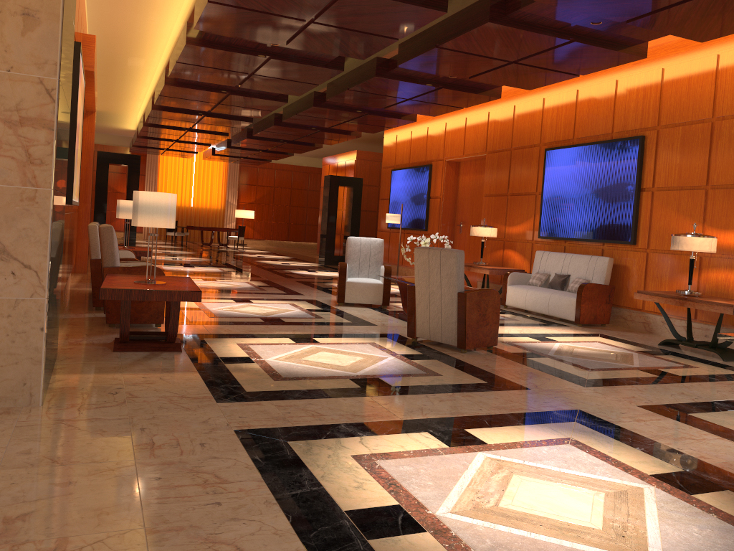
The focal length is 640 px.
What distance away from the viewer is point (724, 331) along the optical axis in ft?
23.9

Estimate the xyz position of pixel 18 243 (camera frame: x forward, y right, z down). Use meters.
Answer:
(3.41, -1.87, -0.03)

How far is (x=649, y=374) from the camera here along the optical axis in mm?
5536

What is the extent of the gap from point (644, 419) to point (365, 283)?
5.12 metres

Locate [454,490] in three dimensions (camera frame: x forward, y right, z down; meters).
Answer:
(2.74, 0.38, 1.04)

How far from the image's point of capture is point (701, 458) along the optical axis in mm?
3389

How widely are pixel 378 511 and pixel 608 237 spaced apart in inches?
288

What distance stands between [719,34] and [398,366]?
4669 mm

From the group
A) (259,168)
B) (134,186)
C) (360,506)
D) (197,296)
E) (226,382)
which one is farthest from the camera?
(259,168)

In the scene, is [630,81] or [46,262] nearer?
[46,262]

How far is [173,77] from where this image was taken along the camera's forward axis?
10807 millimetres

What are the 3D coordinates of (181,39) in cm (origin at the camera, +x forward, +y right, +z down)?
(858, -250, -285)

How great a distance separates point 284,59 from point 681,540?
7.57 m

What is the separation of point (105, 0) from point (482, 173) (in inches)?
288

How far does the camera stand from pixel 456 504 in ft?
8.53

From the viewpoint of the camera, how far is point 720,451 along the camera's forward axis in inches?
139

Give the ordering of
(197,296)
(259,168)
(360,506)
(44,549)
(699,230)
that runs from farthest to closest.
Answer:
(259,168) → (699,230) → (197,296) → (360,506) → (44,549)

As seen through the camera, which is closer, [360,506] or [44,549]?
[44,549]

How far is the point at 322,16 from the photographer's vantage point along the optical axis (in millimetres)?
6647

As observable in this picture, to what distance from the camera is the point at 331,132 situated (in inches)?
590

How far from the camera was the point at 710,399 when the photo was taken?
4754mm

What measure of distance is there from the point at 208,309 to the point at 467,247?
6766 millimetres

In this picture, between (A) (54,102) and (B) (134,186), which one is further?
(B) (134,186)
